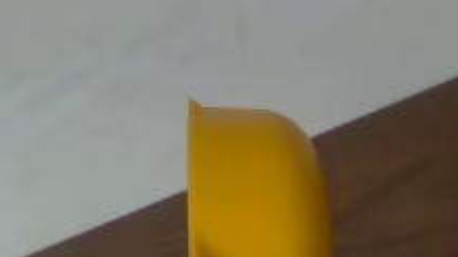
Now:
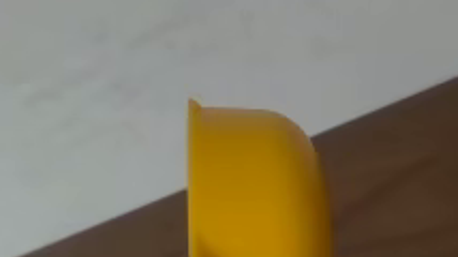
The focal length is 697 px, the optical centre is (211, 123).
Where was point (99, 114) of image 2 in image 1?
[94, 117]
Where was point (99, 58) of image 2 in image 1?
[94, 61]
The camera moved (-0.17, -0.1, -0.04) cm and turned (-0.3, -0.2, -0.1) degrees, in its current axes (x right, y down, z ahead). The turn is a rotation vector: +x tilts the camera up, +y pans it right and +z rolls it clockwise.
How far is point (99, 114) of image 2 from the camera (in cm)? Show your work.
Match in image 1: (94, 117)
Lens distortion: small
Corrected for the turn = (94, 117) rotated by (0.3, 0.2, 0.1) degrees = (97, 113)
Shift in x = 97 - 99 = -2 px, too small to triangulate
Depth ~ 54.9 cm
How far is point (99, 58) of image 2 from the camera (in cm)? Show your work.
Match in image 1: (94, 61)
Lens distortion: small
Corrected for the turn = (94, 61) rotated by (0.3, 0.2, 0.1) degrees = (97, 57)
Shift in x = 97 - 99 = -2 px, too small to triangulate
Depth ~ 51.5 cm
